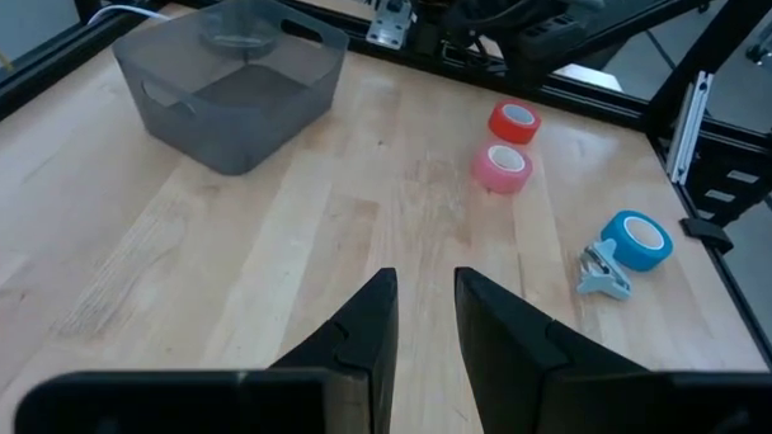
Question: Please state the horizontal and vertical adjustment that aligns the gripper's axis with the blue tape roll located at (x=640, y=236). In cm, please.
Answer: The sideways and vertical offset from the gripper's axis to the blue tape roll located at (x=640, y=236) is 24.3 centimeters to the right and 10.9 centimeters down.

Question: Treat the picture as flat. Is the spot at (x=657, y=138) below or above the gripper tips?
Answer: The spot at (x=657, y=138) appears above the gripper tips in the picture.

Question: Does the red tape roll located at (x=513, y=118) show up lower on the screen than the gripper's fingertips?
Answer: No.

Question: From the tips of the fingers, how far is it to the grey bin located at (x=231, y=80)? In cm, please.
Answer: It's 44.1 centimeters.

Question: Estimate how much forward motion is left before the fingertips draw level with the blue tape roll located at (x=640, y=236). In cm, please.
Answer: About 27.8 centimeters along the axis.

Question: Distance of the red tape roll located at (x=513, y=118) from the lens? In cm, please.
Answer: 50.4 centimeters.

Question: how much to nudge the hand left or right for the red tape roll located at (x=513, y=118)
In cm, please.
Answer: Roughly 14.6 centimeters to the right for the red tape roll located at (x=513, y=118).

